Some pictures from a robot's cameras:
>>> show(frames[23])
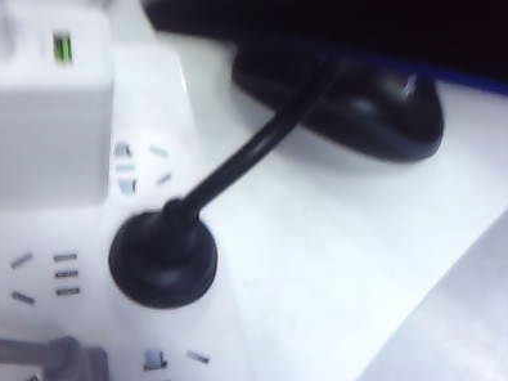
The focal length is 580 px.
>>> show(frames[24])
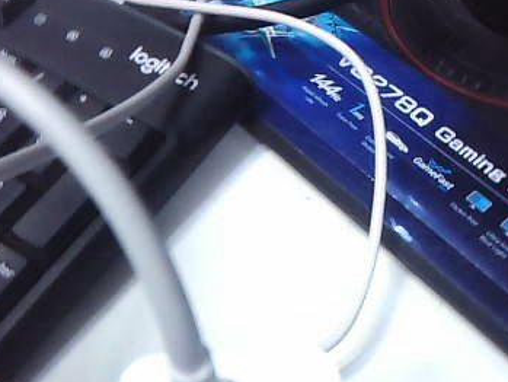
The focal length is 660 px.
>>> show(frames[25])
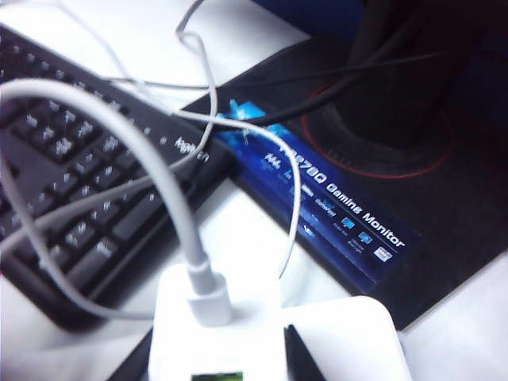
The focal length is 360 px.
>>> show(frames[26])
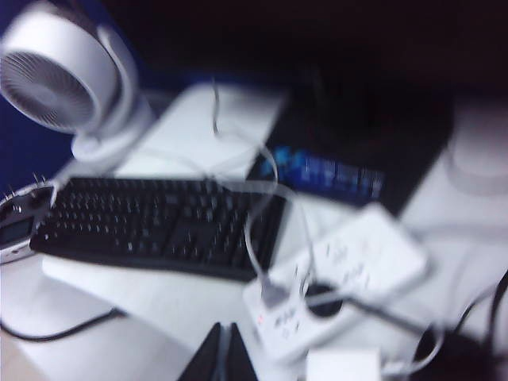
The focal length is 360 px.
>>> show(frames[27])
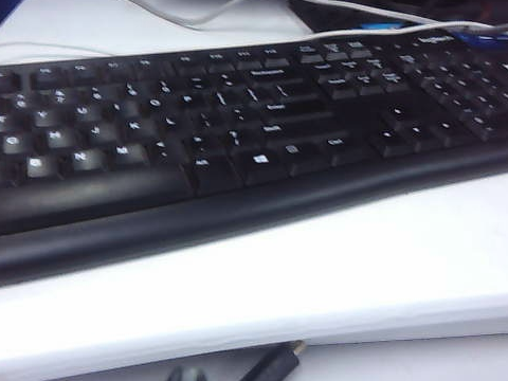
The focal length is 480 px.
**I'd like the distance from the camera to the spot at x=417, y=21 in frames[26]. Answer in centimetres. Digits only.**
31.2

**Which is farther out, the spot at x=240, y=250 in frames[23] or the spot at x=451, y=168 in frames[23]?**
spot at x=451, y=168 in frames[23]

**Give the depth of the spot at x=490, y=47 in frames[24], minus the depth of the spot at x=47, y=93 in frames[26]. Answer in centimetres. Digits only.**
-43.7

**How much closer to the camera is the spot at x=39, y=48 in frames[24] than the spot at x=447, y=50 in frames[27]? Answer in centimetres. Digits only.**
10.7

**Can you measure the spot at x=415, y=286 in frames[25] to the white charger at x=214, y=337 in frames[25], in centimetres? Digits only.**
15.6

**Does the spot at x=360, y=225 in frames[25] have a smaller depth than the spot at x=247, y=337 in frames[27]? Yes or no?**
no

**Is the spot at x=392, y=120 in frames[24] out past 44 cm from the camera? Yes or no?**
no

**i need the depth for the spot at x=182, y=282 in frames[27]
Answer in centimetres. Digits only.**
19.1

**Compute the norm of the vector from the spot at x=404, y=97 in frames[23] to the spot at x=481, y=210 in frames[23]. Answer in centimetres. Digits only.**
7.1

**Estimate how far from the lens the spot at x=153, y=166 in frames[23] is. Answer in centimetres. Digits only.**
23.5

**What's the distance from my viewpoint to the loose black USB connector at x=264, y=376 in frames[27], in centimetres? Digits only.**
19.1

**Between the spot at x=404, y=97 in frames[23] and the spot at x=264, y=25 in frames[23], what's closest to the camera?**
spot at x=264, y=25 in frames[23]

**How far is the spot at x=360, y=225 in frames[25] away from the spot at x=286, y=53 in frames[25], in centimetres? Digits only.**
20.4

